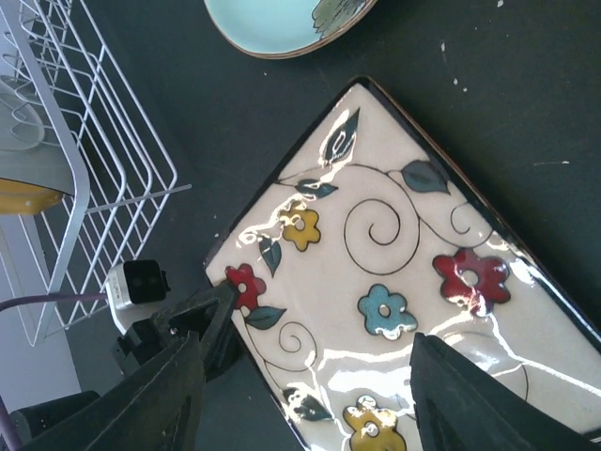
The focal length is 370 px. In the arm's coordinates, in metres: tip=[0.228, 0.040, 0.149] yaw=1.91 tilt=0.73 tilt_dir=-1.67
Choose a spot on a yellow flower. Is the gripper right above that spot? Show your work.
Yellow flower: at (299, 220)
Spot straight below the gripper: (458, 259)
Offset right in the picture: about -0.104 m
Offset up in the picture: about 0.011 m
Picture right, in the arm's axes = (cos(yaw), sin(yaw)) = (cos(1.91), sin(1.91)) = (-0.333, 0.943)
Picture up, in the arm's axes = (-sin(yaw), cos(yaw)) = (-0.943, -0.333)
Move = offset right * picture right + offset up * picture up = -0.104 * (-0.333, 0.943) + 0.011 * (-0.943, -0.333) = (0.024, -0.102) m
New position = tip + move = (0.228, 0.040) + (0.024, -0.102) = (0.252, -0.062) m
Distance to move = sqrt(0.024^2 + (-0.102)^2) = 0.105 m
Lined up (within 0.02 m)? 0.105 >= 0.02, so no
